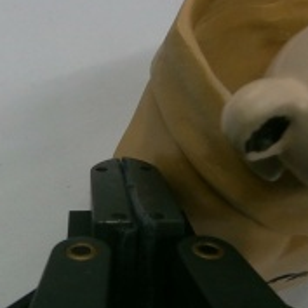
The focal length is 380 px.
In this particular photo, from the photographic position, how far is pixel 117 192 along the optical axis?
8.5 centimetres

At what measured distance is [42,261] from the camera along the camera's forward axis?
125mm

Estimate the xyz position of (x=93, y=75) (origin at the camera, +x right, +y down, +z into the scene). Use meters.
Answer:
(-0.029, -0.036, 0.175)

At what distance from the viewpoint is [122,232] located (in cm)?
7.3

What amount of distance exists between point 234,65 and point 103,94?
8.0 centimetres

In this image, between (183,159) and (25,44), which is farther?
(25,44)

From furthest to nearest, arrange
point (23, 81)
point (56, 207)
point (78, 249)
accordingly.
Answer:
point (23, 81) → point (56, 207) → point (78, 249)

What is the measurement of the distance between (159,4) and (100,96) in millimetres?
75

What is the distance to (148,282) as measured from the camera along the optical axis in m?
0.073

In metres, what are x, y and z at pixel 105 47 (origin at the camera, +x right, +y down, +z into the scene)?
(-0.024, -0.052, 0.186)

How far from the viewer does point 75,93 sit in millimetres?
167

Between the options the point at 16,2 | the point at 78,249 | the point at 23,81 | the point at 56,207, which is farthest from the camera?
the point at 16,2

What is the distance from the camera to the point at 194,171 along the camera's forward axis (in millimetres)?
80

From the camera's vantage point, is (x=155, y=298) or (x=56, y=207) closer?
(x=155, y=298)

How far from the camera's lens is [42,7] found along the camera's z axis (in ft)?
0.642

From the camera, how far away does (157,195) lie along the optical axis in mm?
80

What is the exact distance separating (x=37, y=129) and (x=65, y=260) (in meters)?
0.100

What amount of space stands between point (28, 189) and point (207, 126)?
0.090 m

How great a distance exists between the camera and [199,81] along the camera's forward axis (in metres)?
0.068

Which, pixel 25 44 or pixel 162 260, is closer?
pixel 162 260

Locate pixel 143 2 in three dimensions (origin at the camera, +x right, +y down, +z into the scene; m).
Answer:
(-0.006, -0.083, 0.210)

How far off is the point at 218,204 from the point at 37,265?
74 mm
